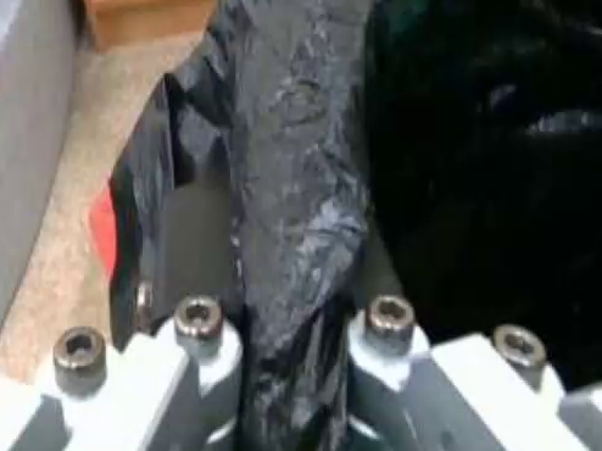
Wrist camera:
[request] between the point at (x=182, y=222) and the wrinkly black bag at (x=567, y=48) which is further from camera
1) the wrinkly black bag at (x=567, y=48)
2) the point at (x=182, y=222)
[reply] 1
[request] which one closer to camera, the point at (x=110, y=62) or the point at (x=538, y=172)?
1) the point at (x=110, y=62)
2) the point at (x=538, y=172)
[reply] 2
[request] In this picture, how far from the camera is the point at (x=594, y=159)?
1) 305 mm
2) 146 mm
3) 101 mm
4) 211 mm
[reply] 4
[request] camera to the point at (x=39, y=202) longer than camera to the point at (x=59, y=37)?
1) Yes
2) No
[reply] 2
[request] From the point at (x=59, y=37), how far is the wrinkly black bag at (x=567, y=48)?
1) 1607 mm
2) 743 mm
3) 3472 mm
[reply] 2
[request] Please estimate how far the point at (x=594, y=159) lies from the point at (x=39, y=202).
1) 1698 mm
2) 1030 mm
3) 379 mm
4) 625 mm
[reply] 4
[request] Camera distance of the point at (x=475, y=26)?
1) 96 mm
2) 190 mm
[reply] 2
